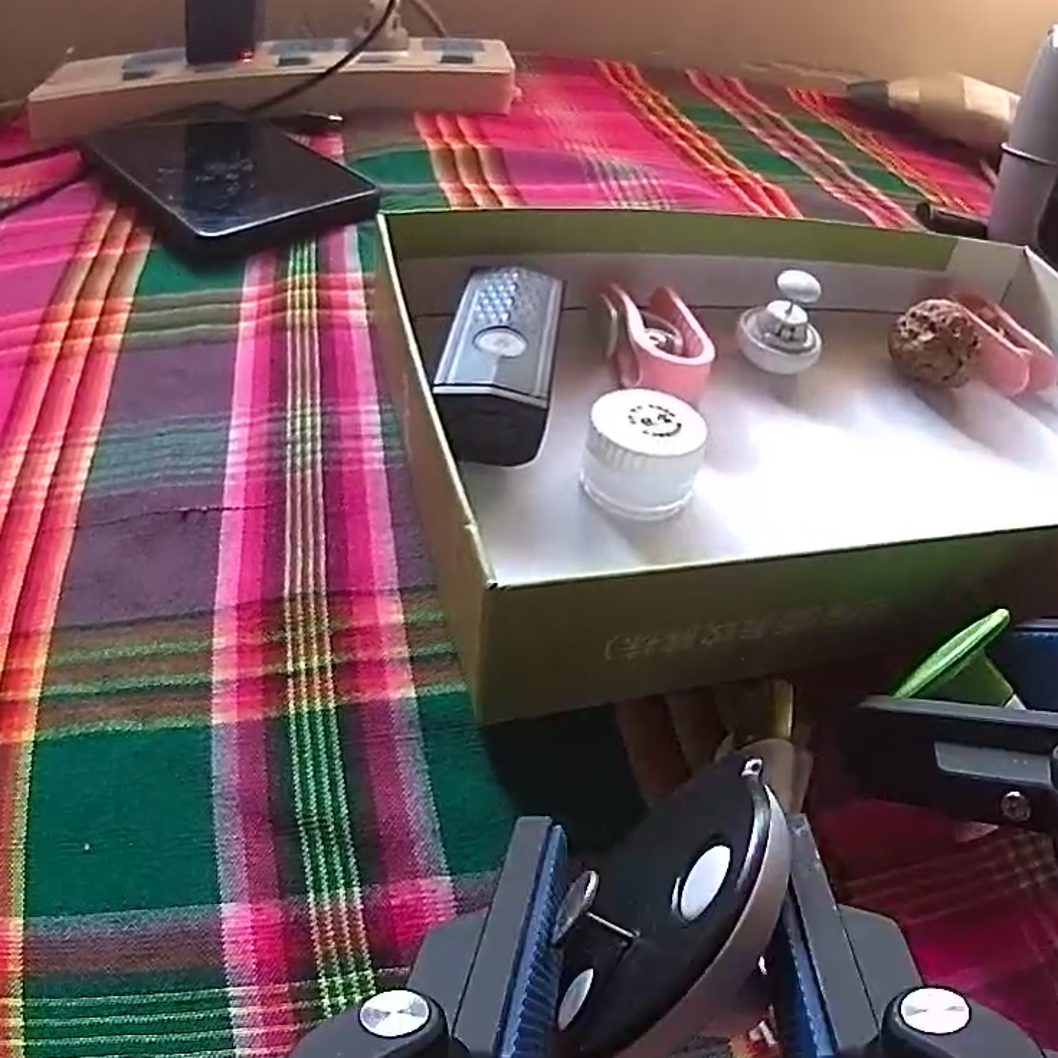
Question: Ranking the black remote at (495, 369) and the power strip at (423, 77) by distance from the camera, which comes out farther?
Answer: the power strip

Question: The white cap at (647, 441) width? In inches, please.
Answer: roughly 1.0 inches

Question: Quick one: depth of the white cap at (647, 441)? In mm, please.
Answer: roughly 193 millimeters

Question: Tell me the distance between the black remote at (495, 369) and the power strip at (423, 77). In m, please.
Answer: roughly 0.283 meters

